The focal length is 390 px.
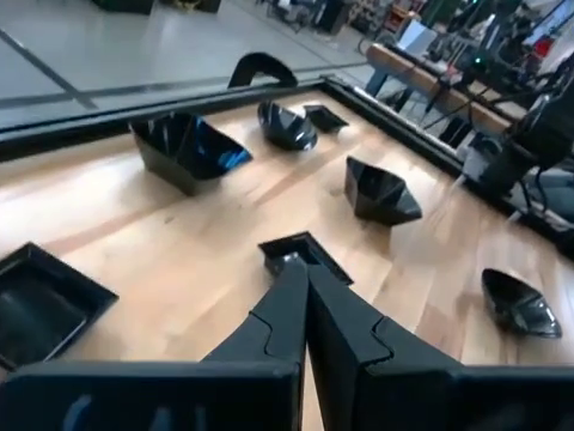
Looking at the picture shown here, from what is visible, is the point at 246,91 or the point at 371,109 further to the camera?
the point at 371,109

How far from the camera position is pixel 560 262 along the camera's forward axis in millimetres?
613

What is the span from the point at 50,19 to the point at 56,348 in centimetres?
301.2

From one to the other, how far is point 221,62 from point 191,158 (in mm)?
3165

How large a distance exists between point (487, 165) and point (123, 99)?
1.987 metres

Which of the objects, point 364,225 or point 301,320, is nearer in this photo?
point 301,320

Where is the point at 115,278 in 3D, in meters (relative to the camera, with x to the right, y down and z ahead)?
(-0.109, 0.040, 0.242)

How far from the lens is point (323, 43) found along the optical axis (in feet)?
17.446

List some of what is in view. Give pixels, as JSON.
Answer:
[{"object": "small square plate", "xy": [301, 254]}]

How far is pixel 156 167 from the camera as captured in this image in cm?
32.7

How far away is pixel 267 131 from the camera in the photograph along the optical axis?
0.477m

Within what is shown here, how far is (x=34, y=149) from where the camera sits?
0.291 metres

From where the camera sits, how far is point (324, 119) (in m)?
0.607

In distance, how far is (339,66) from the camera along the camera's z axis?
4.765m

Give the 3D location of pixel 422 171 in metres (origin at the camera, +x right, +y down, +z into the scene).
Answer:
(0.228, -0.073, 0.659)

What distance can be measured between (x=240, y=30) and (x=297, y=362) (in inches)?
187.54

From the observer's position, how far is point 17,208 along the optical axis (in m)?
0.247

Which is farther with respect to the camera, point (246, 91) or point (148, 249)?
point (246, 91)
